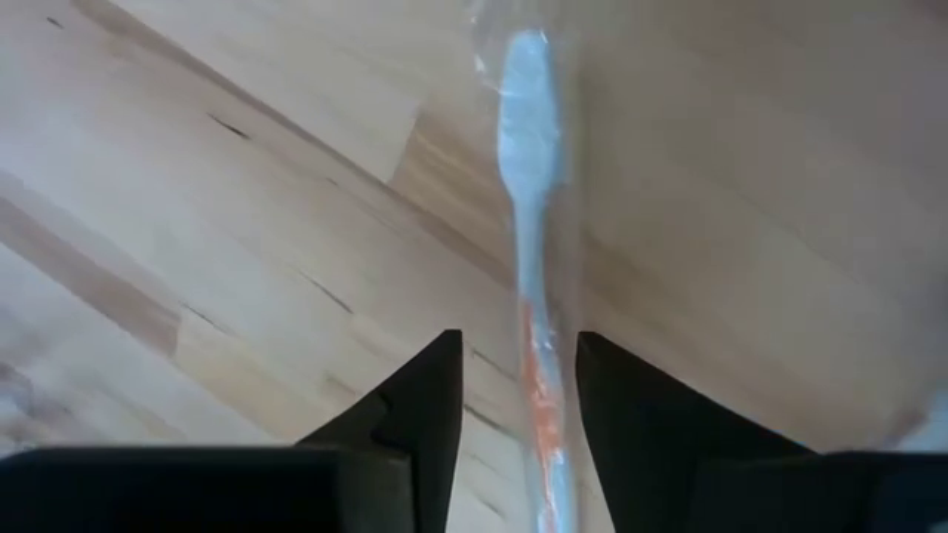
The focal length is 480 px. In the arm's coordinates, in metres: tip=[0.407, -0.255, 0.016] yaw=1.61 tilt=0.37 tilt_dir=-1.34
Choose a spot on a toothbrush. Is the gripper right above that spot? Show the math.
Toothbrush: at (528, 125)
Where the gripper would land: (542, 309)
Offset right in the picture ≈ -0.005 m
Offset up in the picture ≈ 0.047 m
Picture right, in the arm's axes = (cos(yaw), sin(yaw)) = (cos(1.61), sin(1.61)) = (-0.039, 0.999)
Picture up, in the arm's axes = (-sin(yaw), cos(yaw)) = (-0.999, -0.039)
Move = offset right × picture right + offset up × picture up = -0.005 × (-0.039, 0.999) + 0.047 × (-0.999, -0.039) = (-0.047, -0.007) m
Target = tip + move = (0.407, -0.255) + (-0.047, -0.007) = (0.360, -0.262) m
Distance to move = √((-0.047)² + (-0.007)²) = 0.048 m
Lined up (within 0.02 m)? 0.048 ≥ 0.02, so no
